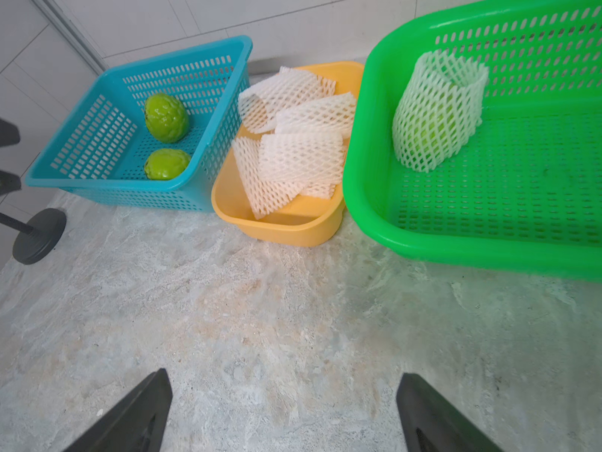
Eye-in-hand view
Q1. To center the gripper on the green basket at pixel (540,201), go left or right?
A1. right

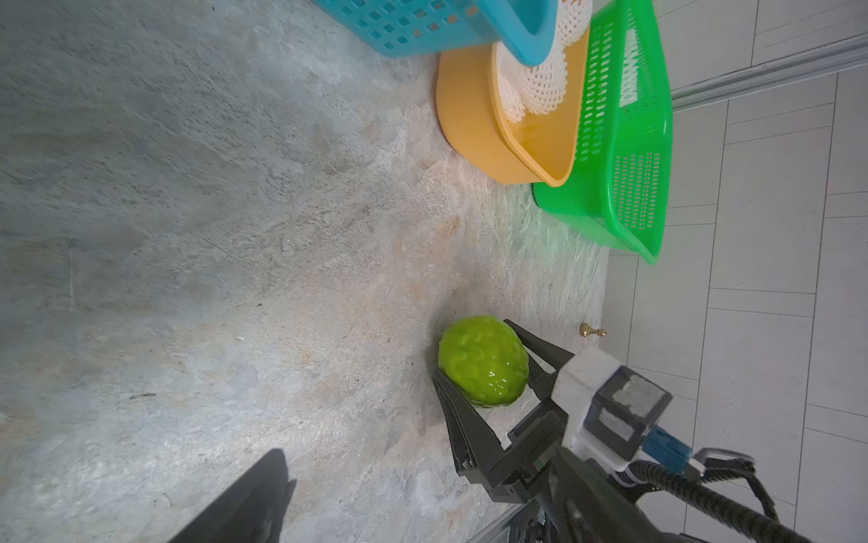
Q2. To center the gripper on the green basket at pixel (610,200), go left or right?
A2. right

